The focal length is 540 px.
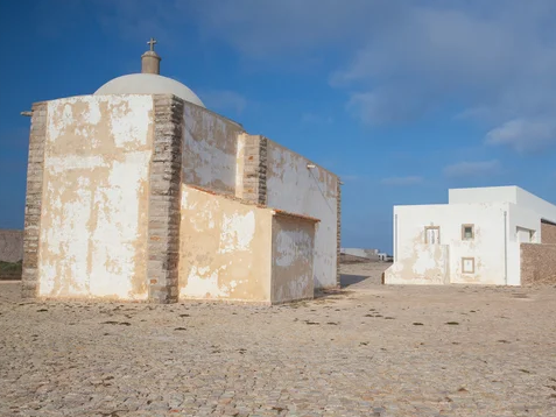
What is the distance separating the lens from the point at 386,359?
7467 mm

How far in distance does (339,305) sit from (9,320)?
28.3 feet

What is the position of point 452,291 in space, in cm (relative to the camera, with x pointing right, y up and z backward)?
(760, -362, -2328)

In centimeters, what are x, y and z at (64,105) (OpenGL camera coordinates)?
(-670, 324, -1745)

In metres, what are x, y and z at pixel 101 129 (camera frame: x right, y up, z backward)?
(-5.38, 2.41, -16.93)

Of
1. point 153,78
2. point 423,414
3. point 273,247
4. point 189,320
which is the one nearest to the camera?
point 423,414

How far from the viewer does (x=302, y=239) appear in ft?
57.7

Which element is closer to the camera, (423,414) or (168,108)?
(423,414)

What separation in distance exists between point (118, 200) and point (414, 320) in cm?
942

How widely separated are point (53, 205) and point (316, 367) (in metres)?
13.0

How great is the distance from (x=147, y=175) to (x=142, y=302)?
12.2ft

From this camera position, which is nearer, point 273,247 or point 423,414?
point 423,414

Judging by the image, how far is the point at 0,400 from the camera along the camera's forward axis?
536cm

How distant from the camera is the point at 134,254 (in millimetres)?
16252

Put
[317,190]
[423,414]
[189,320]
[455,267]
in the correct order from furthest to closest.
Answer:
[455,267] > [317,190] > [189,320] > [423,414]

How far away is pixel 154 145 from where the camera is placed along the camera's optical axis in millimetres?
16341

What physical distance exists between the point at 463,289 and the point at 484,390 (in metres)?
20.5

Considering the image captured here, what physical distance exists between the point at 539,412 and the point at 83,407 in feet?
13.8

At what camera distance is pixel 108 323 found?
11.4 m

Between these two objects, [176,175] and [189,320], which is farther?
[176,175]

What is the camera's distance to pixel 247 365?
7085mm

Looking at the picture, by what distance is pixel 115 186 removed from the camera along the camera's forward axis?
16632mm

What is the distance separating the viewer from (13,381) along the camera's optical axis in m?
6.12
